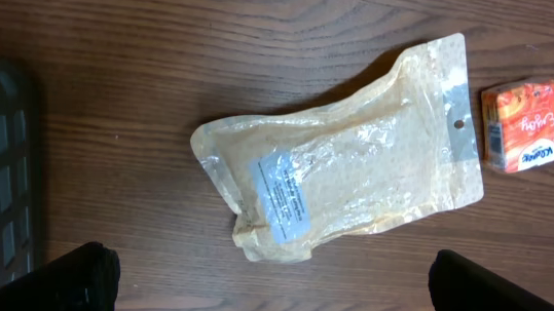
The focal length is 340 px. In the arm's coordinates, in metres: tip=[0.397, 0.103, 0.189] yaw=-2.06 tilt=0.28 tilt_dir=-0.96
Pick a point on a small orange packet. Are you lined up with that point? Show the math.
Small orange packet: pixel (519, 103)
Where the gripper would land: (241, 145)
Gap right in the picture ≈ 0.235 m
Gap up in the picture ≈ 0.032 m
Picture right, in the arm's axes = (cos(yaw), sin(yaw)) = (cos(-2.06), sin(-2.06)) = (-0.470, -0.883)
Picture up, in the arm's axes = (-sin(yaw), cos(yaw)) = (0.883, -0.470)
Move = gap right * picture right + gap up * picture up = 0.235 * (-0.470, -0.883) + 0.032 * (0.883, -0.470) = (-0.082, -0.223) m
Goal = tip + move = (0.397, 0.103) + (-0.082, -0.223) = (0.315, -0.120) m
Distance to move = sqrt((-0.082)^2 + (-0.223)^2) = 0.238 m
Lined up (within 0.02 m)? 0.238 >= 0.02, so no
